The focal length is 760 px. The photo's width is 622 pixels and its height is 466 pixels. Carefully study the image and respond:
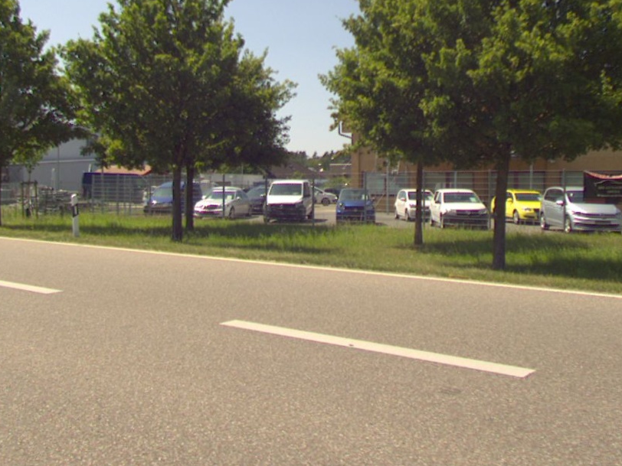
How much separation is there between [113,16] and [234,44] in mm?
4321

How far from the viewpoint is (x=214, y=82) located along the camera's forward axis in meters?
20.2

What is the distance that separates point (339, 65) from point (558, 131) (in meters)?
5.28

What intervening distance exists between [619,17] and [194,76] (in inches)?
416

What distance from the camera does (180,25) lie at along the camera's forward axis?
2040cm

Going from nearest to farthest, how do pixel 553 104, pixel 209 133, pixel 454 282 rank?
pixel 454 282
pixel 553 104
pixel 209 133

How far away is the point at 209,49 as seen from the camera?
21.3 metres

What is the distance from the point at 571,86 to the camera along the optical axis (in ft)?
42.8

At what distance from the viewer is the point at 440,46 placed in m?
13.6

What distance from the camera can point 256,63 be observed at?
28.2 m

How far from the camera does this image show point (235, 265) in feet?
39.3

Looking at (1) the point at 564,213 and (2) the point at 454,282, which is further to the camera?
(1) the point at 564,213

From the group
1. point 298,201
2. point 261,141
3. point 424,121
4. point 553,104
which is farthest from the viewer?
point 298,201

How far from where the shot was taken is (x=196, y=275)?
35.8 feet

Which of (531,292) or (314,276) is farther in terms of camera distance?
(314,276)

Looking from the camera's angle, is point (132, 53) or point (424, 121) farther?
point (132, 53)

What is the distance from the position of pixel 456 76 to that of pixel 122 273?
6.61 meters

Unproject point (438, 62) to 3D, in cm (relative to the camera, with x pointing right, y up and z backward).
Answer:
(226, 296, -1352)

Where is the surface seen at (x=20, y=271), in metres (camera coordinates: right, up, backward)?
(-4.46, -0.57, -11.61)

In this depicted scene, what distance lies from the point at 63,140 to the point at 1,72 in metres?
3.73

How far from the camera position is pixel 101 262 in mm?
12600

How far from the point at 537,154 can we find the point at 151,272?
9.09 m

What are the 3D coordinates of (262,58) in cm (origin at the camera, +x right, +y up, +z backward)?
(-192, 666, -2948)
